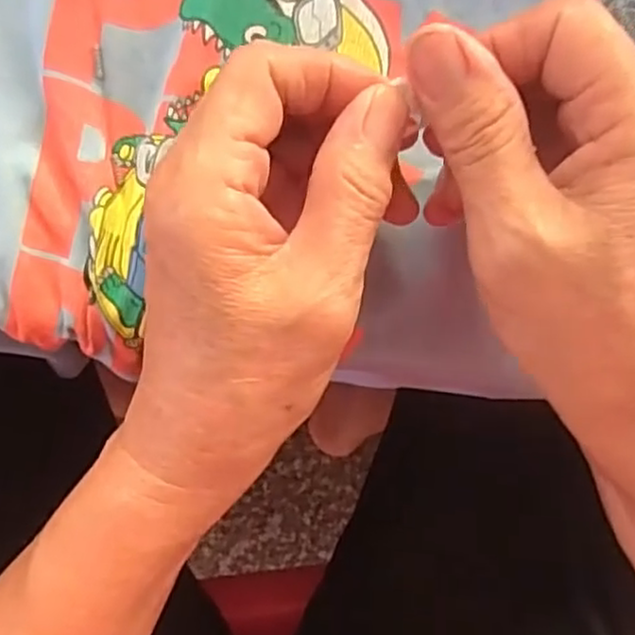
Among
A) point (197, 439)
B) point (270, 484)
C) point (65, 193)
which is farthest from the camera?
point (270, 484)

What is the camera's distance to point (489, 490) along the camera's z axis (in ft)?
1.272

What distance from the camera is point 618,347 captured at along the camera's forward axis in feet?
0.600

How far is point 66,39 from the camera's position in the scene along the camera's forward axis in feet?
0.774

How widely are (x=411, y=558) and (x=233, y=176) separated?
0.293 m

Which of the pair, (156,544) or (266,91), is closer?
(266,91)

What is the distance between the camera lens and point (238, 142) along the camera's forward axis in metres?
0.181

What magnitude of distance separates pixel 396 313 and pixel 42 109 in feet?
0.478

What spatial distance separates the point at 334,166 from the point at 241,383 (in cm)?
6.3

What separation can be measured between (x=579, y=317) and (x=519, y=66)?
0.228 ft

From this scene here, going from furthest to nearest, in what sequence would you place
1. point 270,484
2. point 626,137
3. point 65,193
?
point 270,484
point 65,193
point 626,137

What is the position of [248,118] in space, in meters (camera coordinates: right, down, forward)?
(-0.018, -0.053, 0.183)

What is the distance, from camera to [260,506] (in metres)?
0.780

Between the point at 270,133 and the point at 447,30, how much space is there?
0.054 metres

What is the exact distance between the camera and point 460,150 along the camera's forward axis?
19.0 cm

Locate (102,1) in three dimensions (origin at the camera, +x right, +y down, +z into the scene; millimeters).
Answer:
(-78, -114, 240)

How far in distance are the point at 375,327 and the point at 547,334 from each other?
0.082 m

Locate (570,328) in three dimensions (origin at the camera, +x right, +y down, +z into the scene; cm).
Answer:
(6.4, 0.2, 18.3)

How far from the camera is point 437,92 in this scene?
0.626ft

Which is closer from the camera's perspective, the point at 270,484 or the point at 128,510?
the point at 128,510

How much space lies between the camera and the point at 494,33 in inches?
7.43

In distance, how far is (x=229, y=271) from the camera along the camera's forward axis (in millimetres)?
180

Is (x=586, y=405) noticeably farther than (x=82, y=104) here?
No
